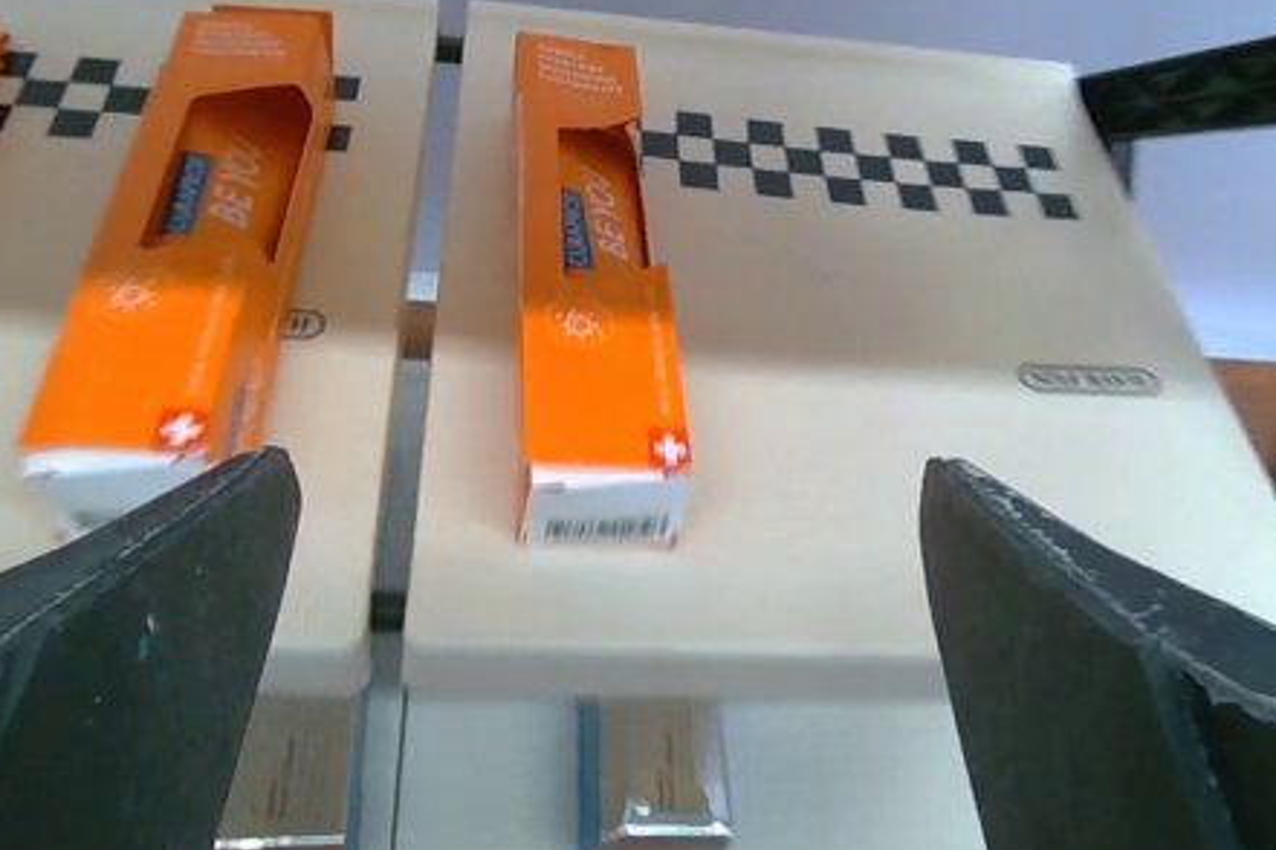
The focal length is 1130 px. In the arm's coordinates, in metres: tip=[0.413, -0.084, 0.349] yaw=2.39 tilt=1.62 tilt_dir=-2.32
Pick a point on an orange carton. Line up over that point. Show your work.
Orange carton: pixel (189, 293)
Going straight down, the gripper lands at: (541, 788)
Offset right in the image ≈ -0.085 m
Offset up in the image ≈ 0.087 m
Image right, in the arm's axes = (cos(yaw), sin(yaw)) = (cos(2.39), sin(2.39)) = (-0.731, 0.683)
Image up, in the arm's axes = (-sin(yaw), cos(yaw)) = (-0.683, -0.731)
Move = offset right * image right + offset up * image up = -0.085 * (-0.731, 0.683) + 0.087 * (-0.683, -0.731) = (0.003, -0.122) m
New position = tip + move = (0.413, -0.084) + (0.003, -0.122) = (0.416, -0.206) m
Distance to move = sqrt(0.003^2 + (-0.122)^2) = 0.122 m
Lined up before the move (within 0.02 m)? 0.122 >= 0.02, so no
